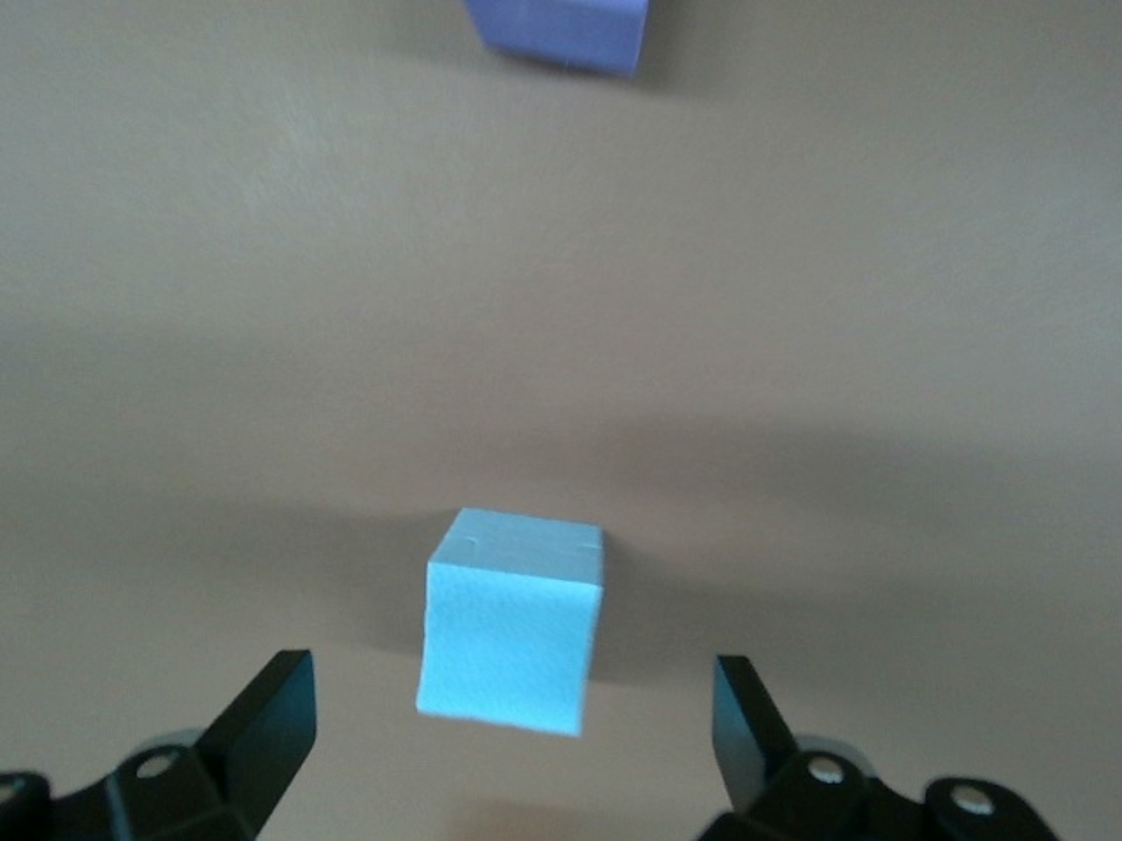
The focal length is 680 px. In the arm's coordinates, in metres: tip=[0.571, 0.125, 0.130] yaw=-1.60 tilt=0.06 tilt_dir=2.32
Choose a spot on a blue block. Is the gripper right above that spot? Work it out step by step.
Blue block: pixel (512, 615)
Spot straight below the gripper: (542, 558)
Error right in the image ≈ -0.010 m
Error up in the image ≈ -0.015 m
Image right, in the arm's axes = (cos(yaw), sin(yaw)) = (cos(-1.60), sin(-1.60)) = (-0.029, -1.000)
Image up, in the arm's axes = (-sin(yaw), cos(yaw)) = (1.000, -0.029)
Move = error right × image right + error up × image up = -0.010 × (-0.029, -1.000) + (-0.015) × (1.000, -0.029) = (-0.015, 0.010) m
New position = tip + move = (0.571, 0.125) + (-0.015, 0.010) = (0.556, 0.135) m
Distance to move = √((-0.015)² + 0.010²) = 0.018 m
Lined up (within 0.02 m)? 0.018 < 0.02, so yes
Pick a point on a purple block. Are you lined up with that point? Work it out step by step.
Purple block: pixel (556, 32)
Spot straight below the gripper: (542, 558)
Error right in the image ≈ 0.006 m
Error up in the image ≈ 0.178 m
Image right, in the arm's axes = (cos(yaw), sin(yaw)) = (cos(-1.60), sin(-1.60)) = (-0.029, -1.000)
Image up, in the arm's axes = (-sin(yaw), cos(yaw)) = (1.000, -0.029)
Move = error right × image right + error up × image up = 0.006 × (-0.029, -1.000) + 0.178 × (1.000, -0.029) = (0.178, -0.011) m
New position = tip + move = (0.571, 0.125) + (0.178, -0.011) = (0.749, 0.114) m
Distance to move = √(0.178² + (-0.011)²) = 0.178 m
Lined up (within 0.02 m)? 0.178 ≥ 0.02, so no
